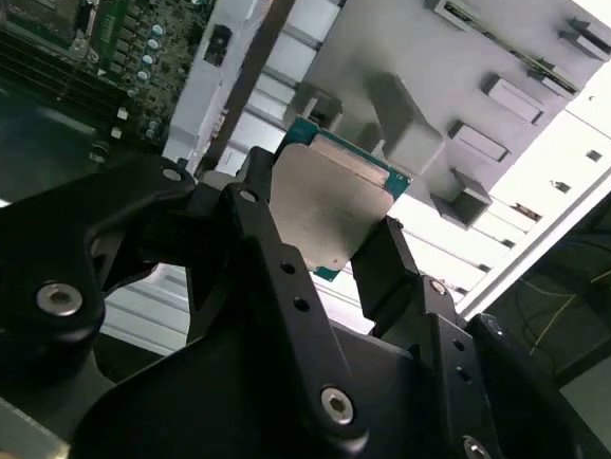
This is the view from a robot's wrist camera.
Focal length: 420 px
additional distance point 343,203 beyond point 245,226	49 mm.
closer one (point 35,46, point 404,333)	Point 404,333.
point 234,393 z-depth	66 mm.
